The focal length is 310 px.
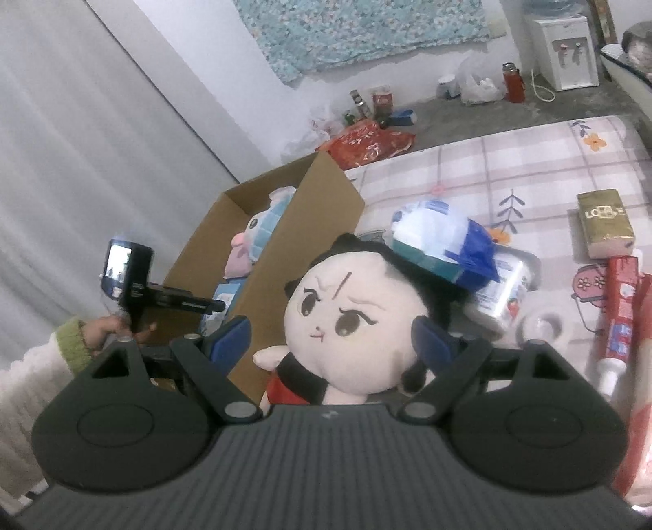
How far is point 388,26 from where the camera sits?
1.200 meters

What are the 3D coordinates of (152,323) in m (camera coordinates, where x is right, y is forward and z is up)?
(-0.253, 0.377, -0.098)

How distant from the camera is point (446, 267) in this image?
0.776 feet

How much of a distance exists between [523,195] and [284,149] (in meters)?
1.422

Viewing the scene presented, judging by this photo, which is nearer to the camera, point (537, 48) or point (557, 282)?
point (557, 282)

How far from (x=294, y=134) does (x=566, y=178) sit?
1.576 m

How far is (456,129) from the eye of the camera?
1.185 meters

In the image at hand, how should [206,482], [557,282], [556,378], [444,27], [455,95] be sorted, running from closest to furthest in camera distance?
1. [206,482]
2. [556,378]
3. [557,282]
4. [444,27]
5. [455,95]

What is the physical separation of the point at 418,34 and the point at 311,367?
156.8cm

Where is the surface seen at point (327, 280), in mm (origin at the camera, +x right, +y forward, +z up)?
(-3, 302, -25)

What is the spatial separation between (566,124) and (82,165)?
1.634 metres

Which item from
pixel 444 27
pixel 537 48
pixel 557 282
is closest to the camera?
pixel 557 282

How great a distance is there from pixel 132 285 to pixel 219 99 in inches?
51.44

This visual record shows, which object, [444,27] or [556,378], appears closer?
[556,378]

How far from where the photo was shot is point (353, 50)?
1.373 metres

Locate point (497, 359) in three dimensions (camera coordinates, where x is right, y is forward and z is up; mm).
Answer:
(55, 85, -34)

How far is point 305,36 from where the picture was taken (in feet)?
4.514

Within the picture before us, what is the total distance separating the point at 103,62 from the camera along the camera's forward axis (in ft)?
3.306

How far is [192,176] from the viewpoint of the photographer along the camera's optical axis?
1.456 meters

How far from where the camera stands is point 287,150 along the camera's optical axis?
1563 millimetres

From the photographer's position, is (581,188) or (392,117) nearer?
(581,188)

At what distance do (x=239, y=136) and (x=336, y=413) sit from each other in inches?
62.22

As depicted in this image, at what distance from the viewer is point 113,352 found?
7.8 centimetres
